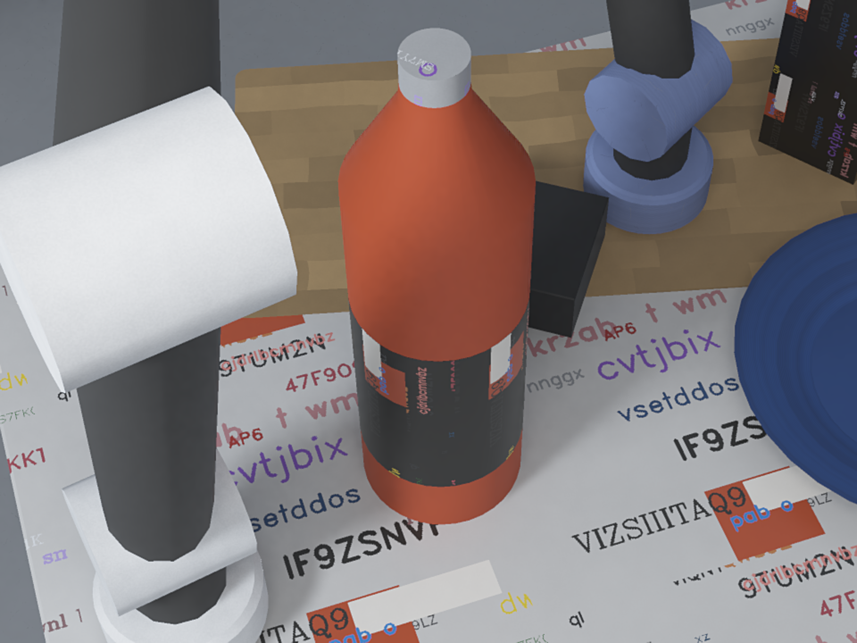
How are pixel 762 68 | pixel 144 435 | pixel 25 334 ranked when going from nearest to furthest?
pixel 144 435 < pixel 25 334 < pixel 762 68

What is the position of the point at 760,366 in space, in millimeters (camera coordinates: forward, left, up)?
(943, -187, -25)

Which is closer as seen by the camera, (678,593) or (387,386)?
(387,386)

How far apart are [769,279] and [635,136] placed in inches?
4.56

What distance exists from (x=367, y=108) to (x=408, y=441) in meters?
0.315

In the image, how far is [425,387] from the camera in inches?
31.55

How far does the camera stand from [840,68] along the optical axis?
3.217 feet

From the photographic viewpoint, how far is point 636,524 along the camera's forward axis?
0.906 meters

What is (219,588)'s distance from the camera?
840 mm

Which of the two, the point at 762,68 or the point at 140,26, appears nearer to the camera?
the point at 140,26

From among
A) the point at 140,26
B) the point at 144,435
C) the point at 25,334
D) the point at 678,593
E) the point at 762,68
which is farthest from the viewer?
the point at 762,68

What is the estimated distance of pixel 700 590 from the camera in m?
0.882

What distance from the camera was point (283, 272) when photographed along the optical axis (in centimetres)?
47.3

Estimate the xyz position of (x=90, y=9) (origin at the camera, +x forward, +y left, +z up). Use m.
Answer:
(0.519, 0.105, 0.096)

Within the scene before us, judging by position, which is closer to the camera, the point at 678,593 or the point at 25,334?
the point at 678,593

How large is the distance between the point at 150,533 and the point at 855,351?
445mm

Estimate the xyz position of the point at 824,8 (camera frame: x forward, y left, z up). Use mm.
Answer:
(956, -226, 178)

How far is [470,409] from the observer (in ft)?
2.692

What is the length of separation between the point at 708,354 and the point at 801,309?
6.1 centimetres

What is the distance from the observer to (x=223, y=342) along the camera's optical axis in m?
0.982

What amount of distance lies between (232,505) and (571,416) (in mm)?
242

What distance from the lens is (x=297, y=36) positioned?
2254 millimetres

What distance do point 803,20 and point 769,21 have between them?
6.41 inches
